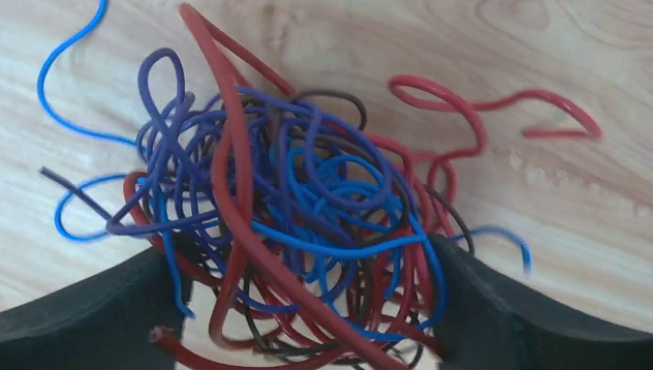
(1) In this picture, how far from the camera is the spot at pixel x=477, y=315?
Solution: Its depth is about 8.9 centimeters.
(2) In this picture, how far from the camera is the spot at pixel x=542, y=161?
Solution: Its depth is about 15.9 centimeters.
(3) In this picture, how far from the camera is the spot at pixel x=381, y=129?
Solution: Its depth is about 15.6 centimeters.
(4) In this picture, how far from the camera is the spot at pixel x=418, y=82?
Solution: Its depth is about 15.1 centimeters.
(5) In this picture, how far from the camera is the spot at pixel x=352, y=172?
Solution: Its depth is about 14.9 centimeters.
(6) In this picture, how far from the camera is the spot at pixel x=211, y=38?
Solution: Its depth is about 14.4 centimeters.
